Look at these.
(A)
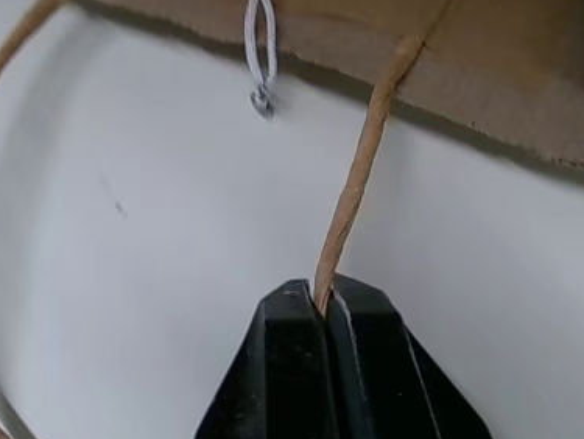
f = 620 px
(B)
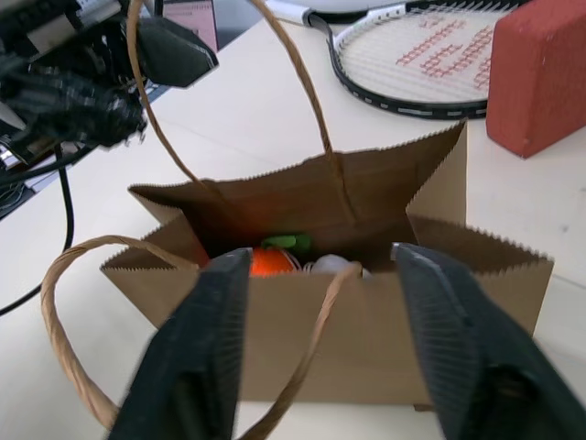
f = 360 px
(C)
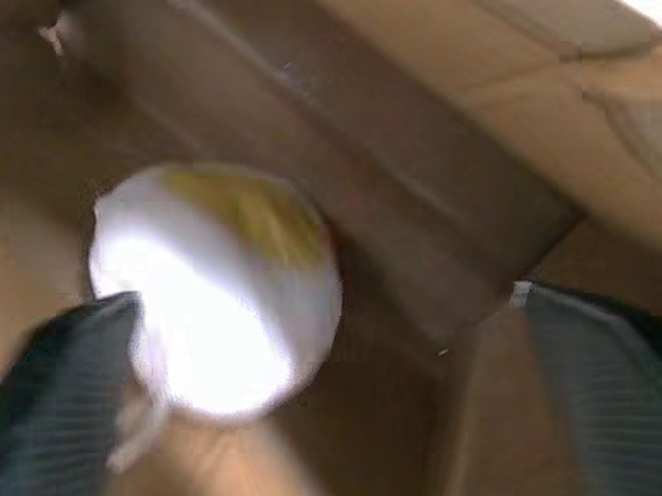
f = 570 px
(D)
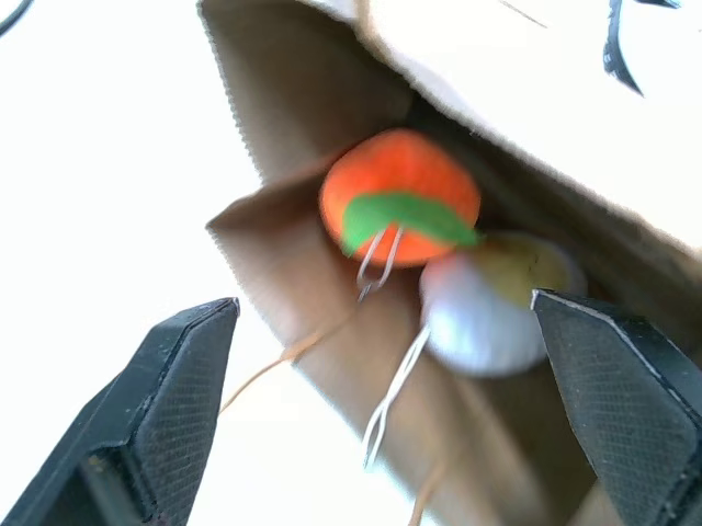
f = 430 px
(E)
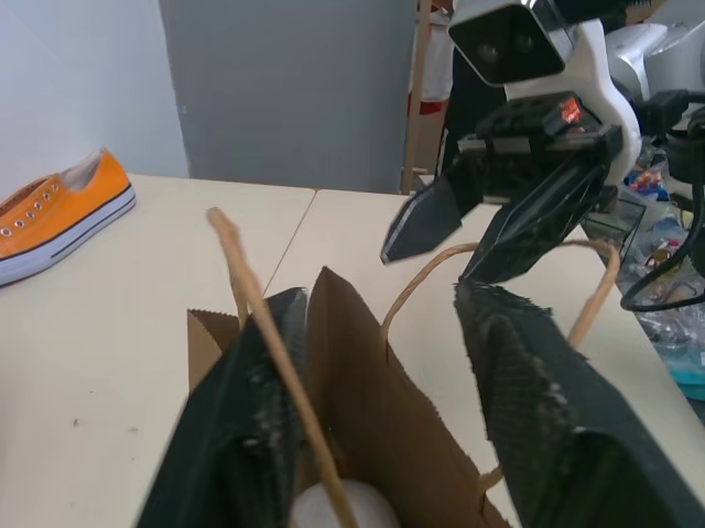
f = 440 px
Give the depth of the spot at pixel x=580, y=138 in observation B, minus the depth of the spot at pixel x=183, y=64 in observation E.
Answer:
-20.1 inches
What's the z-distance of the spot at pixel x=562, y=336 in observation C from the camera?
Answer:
~3.8 inches
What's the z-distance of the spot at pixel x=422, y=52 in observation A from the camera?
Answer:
~4.5 inches
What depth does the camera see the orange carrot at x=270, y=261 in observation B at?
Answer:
~10.6 inches
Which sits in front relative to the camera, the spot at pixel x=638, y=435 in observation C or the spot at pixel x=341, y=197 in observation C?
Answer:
the spot at pixel x=638, y=435 in observation C
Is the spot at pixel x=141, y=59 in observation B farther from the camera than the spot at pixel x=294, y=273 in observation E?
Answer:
no
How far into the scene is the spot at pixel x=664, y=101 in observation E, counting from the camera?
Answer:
~8.0 inches
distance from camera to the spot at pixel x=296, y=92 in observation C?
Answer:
~8.2 inches
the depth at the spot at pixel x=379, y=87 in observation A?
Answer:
~4.4 inches
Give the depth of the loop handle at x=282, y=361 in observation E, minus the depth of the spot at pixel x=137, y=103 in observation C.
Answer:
-5.7 inches
